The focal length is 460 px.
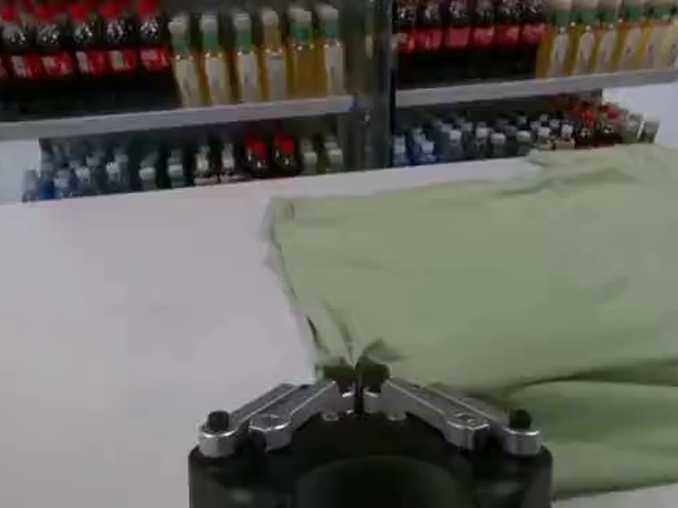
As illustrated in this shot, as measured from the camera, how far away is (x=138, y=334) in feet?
0.964

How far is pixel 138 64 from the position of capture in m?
1.058

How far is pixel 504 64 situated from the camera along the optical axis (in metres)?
1.267

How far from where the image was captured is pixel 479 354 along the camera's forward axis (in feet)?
0.903

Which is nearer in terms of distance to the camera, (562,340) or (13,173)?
(562,340)

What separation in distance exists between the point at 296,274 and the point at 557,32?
123.2 cm

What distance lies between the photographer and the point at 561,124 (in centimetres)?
139.4

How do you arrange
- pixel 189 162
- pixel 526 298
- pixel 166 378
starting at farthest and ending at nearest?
pixel 189 162 → pixel 526 298 → pixel 166 378

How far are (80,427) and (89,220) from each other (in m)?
0.268

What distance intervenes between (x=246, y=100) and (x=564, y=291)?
997mm

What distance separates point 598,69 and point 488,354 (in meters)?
1.349

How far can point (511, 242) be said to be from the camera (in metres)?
0.390

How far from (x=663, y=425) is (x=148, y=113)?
113.3 cm

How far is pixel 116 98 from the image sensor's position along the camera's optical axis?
1092 millimetres

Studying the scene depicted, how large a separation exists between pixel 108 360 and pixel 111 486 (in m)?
0.089

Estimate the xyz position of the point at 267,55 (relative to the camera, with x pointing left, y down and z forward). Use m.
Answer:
(0.176, -0.484, 1.113)

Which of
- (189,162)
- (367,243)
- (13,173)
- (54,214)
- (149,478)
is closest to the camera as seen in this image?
(149,478)

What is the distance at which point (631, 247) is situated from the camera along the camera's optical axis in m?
0.378

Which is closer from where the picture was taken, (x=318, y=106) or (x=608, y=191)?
(x=608, y=191)

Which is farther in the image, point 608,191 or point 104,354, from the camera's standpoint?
point 608,191

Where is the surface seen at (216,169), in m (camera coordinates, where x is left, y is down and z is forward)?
(0.330, -0.227, 1.214)

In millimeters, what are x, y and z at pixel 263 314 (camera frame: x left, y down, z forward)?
(52, 41, 312)

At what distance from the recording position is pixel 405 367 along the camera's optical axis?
26.8cm
